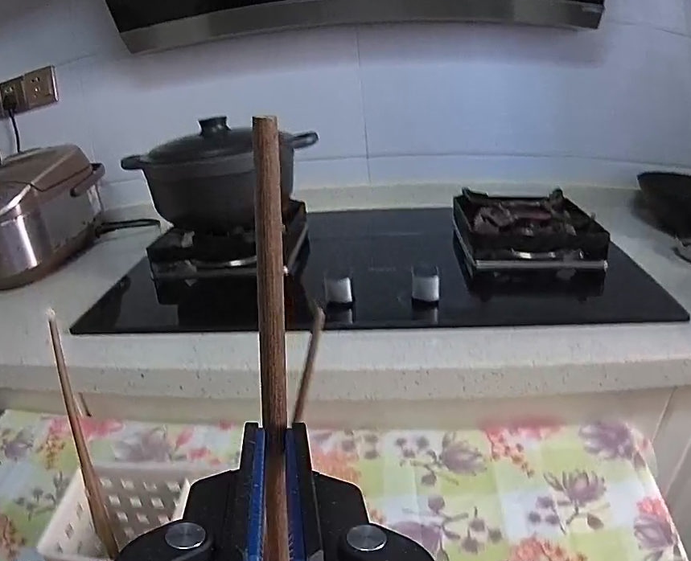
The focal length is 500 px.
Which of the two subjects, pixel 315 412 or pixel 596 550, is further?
pixel 315 412

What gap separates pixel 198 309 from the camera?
23.91 inches

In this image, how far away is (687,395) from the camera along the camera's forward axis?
499 mm

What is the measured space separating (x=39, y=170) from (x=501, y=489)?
2.797 feet

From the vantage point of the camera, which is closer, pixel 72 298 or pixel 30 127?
pixel 72 298

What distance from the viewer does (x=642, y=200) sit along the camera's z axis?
0.95m

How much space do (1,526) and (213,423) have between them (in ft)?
0.91

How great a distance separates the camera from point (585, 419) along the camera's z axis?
510 millimetres

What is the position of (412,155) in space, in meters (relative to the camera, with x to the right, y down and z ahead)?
(0.140, -0.254, 0.987)

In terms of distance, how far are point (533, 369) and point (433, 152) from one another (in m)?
0.62

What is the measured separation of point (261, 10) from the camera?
2.566 ft

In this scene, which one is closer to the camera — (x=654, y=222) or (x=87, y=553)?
(x=87, y=553)

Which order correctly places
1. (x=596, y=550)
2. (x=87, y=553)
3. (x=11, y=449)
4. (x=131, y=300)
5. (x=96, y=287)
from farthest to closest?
(x=96, y=287), (x=131, y=300), (x=11, y=449), (x=596, y=550), (x=87, y=553)

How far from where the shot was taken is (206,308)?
0.61 m

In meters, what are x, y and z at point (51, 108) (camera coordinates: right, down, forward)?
(-0.665, -0.420, 0.959)

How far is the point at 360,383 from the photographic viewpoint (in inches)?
18.97

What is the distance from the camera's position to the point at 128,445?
513 mm

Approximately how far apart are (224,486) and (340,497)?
0.02 m

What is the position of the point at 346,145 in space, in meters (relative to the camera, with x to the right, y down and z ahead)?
(0.006, -0.275, 0.985)

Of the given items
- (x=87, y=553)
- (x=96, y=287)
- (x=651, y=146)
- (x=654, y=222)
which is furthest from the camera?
(x=651, y=146)

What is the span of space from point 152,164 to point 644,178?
0.90m

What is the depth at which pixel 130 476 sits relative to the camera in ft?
0.94

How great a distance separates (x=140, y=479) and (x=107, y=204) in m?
0.93
